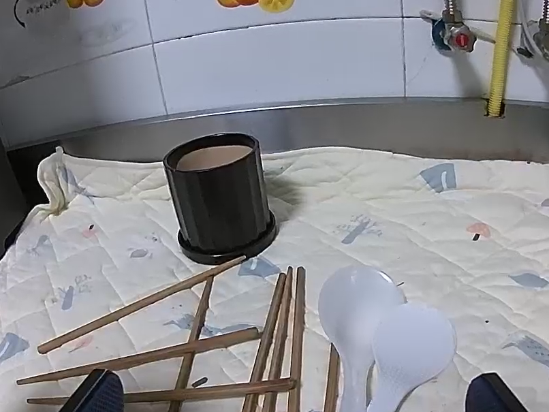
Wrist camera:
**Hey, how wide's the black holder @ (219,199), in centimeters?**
Roughly 10 cm.

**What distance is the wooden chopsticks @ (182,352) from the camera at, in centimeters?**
Roughly 34 cm.

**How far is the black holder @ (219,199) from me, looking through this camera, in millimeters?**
407 mm or so.

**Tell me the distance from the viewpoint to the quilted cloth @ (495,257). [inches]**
Maybe 16 in.

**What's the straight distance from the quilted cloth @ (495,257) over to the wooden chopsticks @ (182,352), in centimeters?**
32 cm

